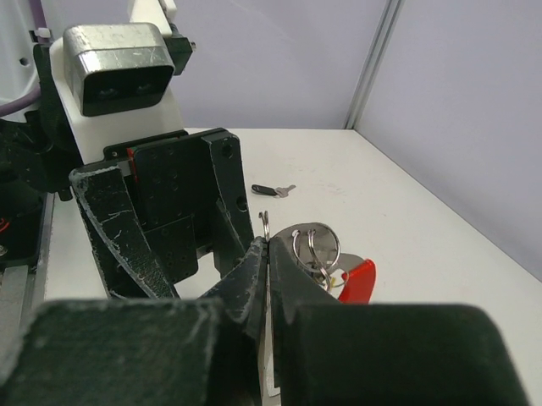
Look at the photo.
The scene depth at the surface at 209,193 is 207 millimeters.
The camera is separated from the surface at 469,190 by 664 millimeters.
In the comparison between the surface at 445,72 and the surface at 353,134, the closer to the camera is the surface at 445,72.
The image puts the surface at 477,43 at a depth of 625 millimeters.
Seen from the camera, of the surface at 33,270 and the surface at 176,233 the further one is the surface at 33,270.
